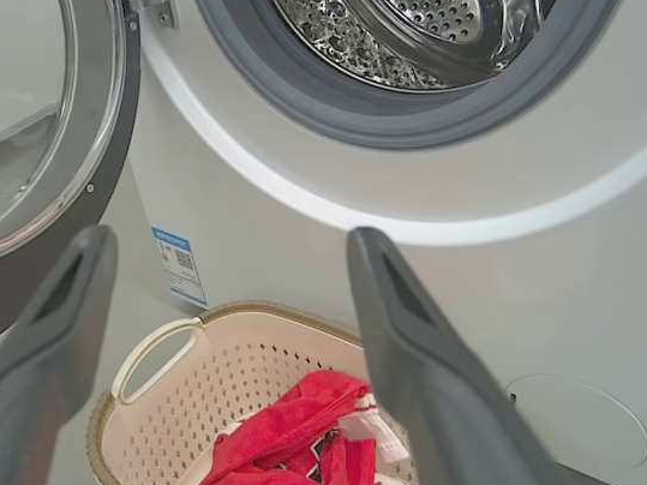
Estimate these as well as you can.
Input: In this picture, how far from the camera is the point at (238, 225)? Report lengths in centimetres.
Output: 63.2 cm
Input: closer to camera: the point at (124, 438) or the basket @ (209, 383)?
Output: the point at (124, 438)
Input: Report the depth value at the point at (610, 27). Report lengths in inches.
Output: 14.3 in
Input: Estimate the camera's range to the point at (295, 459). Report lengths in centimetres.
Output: 52.0 cm
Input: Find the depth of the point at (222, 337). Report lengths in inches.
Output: 23.9 in
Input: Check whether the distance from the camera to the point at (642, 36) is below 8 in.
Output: no
